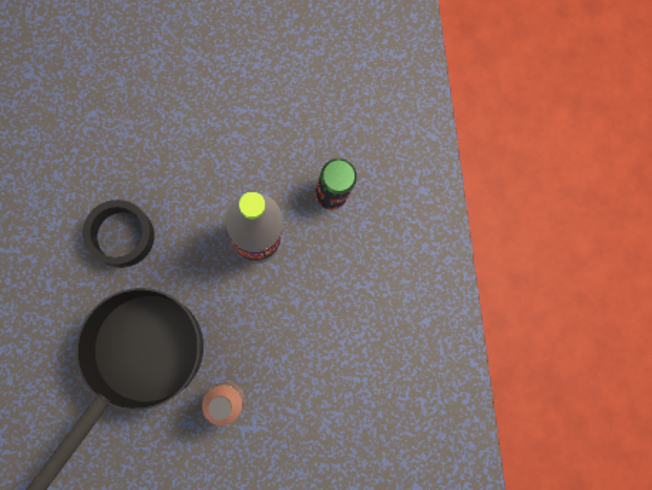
- depth from camera for the can at (335, 184)
No need to be exact.
- 105 cm
- How far is the can at (335, 184) away from the bottle at (224, 403)? No need to be exact.
- 34 cm
- Measure the point at (278, 77) to the point at (256, 261), straight line. No need to be exact.
- 31 cm
- What's the range from the camera to the point at (256, 261)? No need to be exact.
- 113 cm
- Depth to the bottle at (224, 403), please. No need to be exact.
- 98 cm
